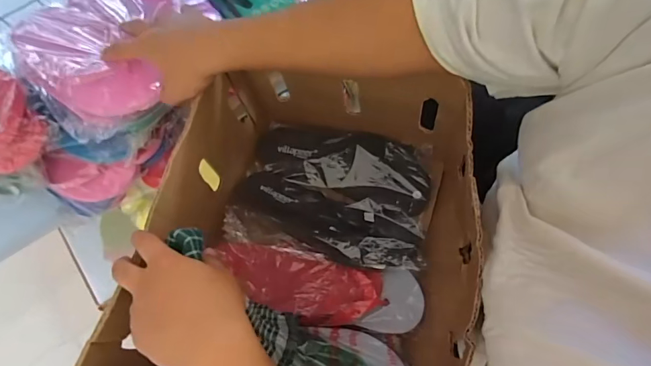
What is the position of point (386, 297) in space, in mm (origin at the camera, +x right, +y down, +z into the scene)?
(74, 139, 494)

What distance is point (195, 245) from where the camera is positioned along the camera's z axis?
35.2cm

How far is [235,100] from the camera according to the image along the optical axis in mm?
552

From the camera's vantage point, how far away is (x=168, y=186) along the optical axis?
409mm

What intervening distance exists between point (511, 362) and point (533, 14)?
0.770 ft

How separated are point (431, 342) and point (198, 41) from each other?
16.26 inches

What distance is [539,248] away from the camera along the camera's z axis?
0.306 metres

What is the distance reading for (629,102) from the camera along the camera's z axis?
0.797 ft

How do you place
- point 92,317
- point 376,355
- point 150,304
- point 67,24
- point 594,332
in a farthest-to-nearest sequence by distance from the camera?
point 92,317 > point 67,24 > point 376,355 > point 150,304 > point 594,332

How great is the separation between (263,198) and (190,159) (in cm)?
14.7

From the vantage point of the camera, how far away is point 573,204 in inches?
11.19

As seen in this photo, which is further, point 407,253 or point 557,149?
point 407,253

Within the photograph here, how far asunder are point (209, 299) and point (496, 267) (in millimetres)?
218

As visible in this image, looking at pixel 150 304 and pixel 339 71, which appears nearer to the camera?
pixel 150 304

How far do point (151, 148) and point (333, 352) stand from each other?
0.363 meters

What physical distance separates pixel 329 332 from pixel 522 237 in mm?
265

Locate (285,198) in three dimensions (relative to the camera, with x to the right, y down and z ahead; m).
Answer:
(-0.054, 0.021, 0.552)

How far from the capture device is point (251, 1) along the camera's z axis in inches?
20.20

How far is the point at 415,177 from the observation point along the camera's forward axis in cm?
55.4

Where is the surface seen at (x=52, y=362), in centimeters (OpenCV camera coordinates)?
(-71.2, 46.8, 106.4)

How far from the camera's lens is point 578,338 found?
9.21 inches

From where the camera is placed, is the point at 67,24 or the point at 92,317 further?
the point at 92,317

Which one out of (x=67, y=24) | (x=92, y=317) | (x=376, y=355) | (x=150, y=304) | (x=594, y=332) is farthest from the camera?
(x=92, y=317)
